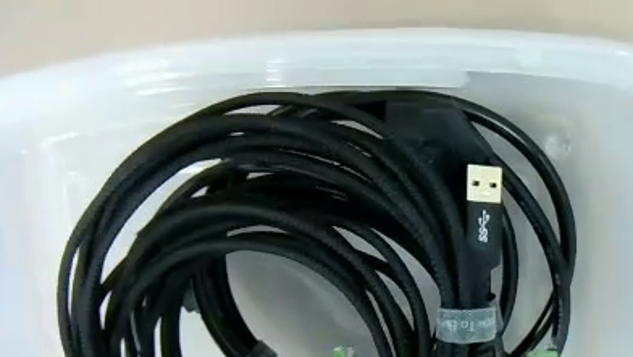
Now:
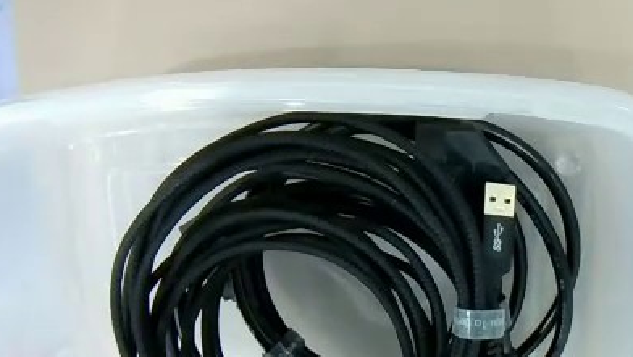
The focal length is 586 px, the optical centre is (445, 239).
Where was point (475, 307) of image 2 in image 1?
[461, 306]
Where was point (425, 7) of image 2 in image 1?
out of view
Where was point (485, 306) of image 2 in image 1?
[471, 304]
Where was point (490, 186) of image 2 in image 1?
[472, 169]
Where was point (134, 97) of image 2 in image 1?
[71, 79]
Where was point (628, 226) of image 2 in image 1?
[627, 213]
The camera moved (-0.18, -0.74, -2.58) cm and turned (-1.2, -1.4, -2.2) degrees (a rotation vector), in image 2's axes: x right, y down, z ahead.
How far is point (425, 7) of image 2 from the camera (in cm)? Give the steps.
In image 1: out of view, so can't triangulate
Depth by eye ≈ 25.1 cm
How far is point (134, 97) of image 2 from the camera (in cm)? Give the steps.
In image 1: (71, 79)
Lens distortion: too large to triangulate
Depth by eye ≈ 16.8 cm
